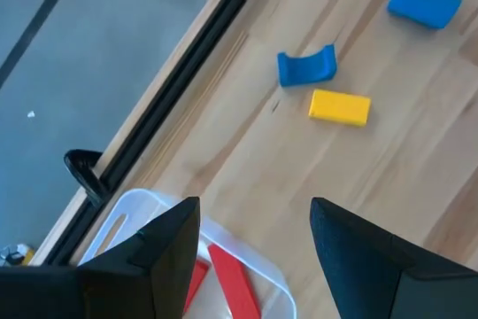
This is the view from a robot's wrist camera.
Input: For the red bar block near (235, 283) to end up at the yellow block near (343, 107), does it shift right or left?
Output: right
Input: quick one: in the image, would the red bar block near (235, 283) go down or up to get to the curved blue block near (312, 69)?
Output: up
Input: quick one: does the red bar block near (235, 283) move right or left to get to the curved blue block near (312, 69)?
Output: right
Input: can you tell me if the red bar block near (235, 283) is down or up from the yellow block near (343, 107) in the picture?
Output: down
